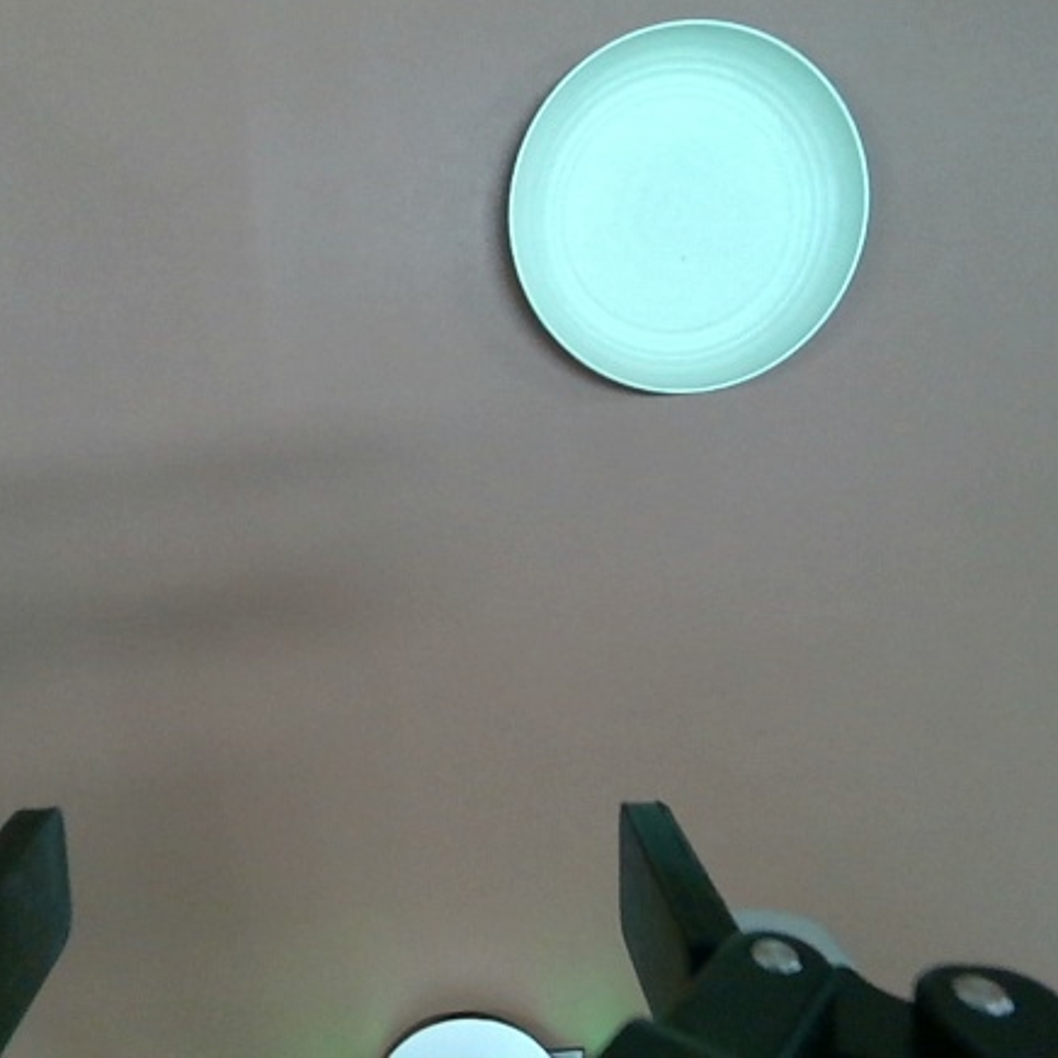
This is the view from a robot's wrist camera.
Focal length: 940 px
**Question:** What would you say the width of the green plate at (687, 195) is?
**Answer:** That'd be about 22.6 cm.

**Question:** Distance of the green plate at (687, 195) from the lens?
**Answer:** Roughly 60.0 cm.

